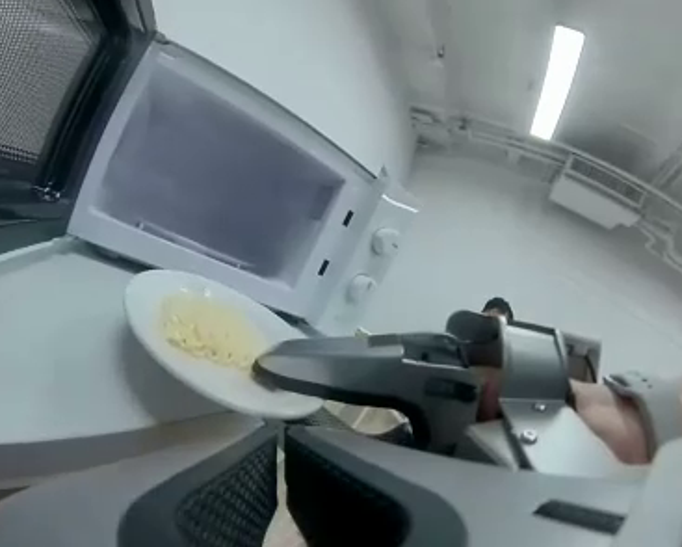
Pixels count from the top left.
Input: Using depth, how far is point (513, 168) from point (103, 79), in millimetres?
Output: Roughly 4174 mm.
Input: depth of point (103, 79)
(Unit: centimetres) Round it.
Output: Roughly 16 cm.
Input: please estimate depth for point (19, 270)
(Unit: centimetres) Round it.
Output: Roughly 13 cm.
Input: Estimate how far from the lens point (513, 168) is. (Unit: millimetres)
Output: Roughly 3379 mm.
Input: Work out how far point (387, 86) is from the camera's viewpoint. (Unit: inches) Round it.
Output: Roughly 98 in.
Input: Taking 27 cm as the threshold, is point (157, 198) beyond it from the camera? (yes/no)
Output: Yes.
